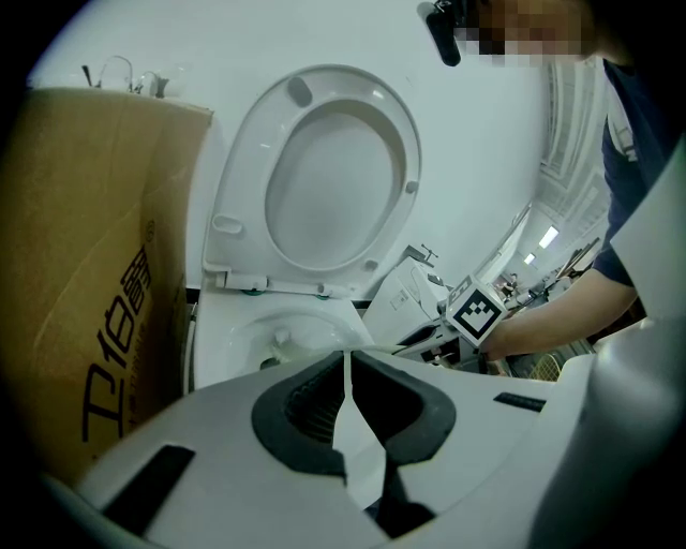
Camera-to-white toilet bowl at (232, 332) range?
8.8 inches
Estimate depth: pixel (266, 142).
6.1 inches
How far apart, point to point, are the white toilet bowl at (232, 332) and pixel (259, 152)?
10.5 inches
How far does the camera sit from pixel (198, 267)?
17.3 inches
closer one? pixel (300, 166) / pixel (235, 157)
pixel (235, 157)
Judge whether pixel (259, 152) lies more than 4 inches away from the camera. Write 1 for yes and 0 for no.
1
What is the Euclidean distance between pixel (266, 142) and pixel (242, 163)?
1.5 inches
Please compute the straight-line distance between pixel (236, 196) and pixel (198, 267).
17.6 inches
